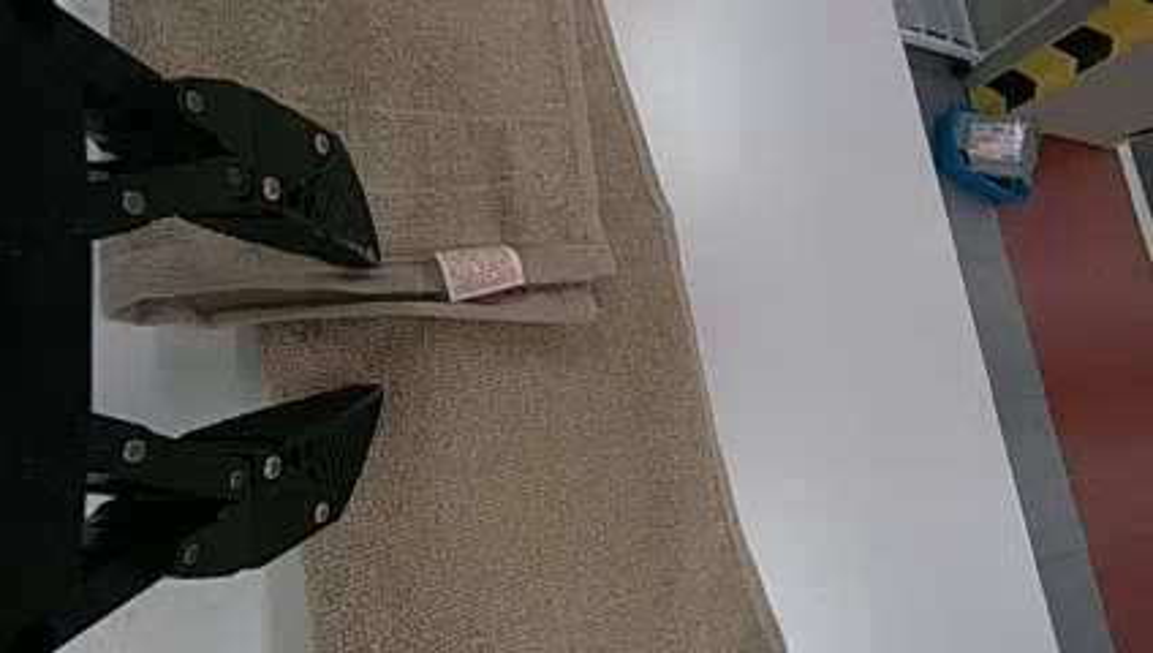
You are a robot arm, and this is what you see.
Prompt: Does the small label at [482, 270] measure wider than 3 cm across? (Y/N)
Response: N

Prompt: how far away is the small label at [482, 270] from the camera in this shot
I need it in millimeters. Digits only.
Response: 222

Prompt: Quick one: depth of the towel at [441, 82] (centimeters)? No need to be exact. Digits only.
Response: 24

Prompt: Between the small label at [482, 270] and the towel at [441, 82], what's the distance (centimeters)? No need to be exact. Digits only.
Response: 8

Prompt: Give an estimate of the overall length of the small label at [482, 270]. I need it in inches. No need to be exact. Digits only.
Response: 1

